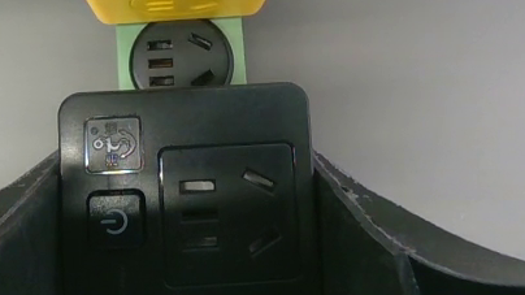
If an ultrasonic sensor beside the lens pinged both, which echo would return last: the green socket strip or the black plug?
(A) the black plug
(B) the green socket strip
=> (B) the green socket strip
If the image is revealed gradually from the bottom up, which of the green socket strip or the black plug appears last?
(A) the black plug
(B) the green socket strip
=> (B) the green socket strip
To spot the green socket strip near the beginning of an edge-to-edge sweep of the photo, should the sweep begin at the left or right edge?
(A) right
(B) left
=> (B) left
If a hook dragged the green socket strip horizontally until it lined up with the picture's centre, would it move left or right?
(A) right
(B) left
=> (A) right
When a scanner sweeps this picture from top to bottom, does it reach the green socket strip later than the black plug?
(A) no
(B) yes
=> (A) no
